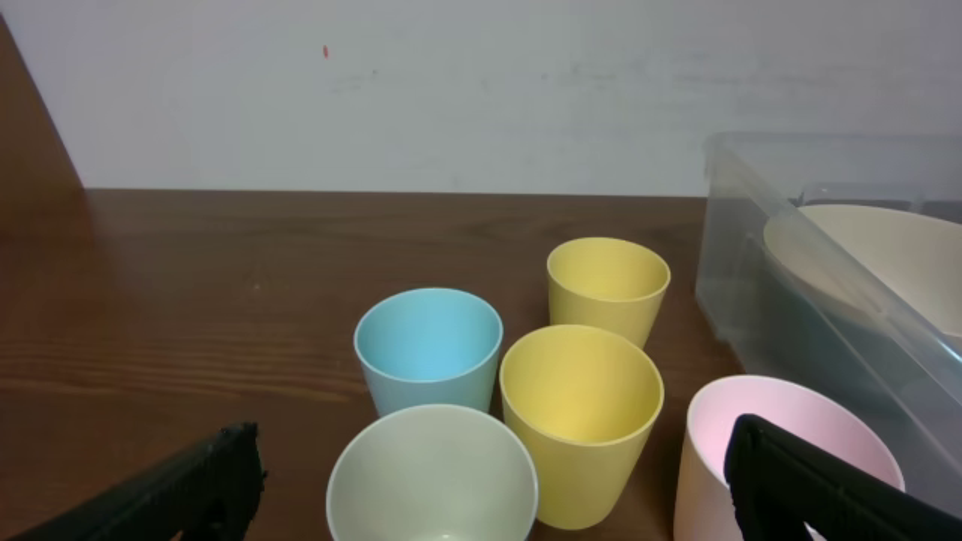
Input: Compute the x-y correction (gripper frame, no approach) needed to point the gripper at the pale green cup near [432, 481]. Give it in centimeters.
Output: left by 2.3, down by 10.9
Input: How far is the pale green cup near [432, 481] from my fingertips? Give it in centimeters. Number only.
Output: 14.0
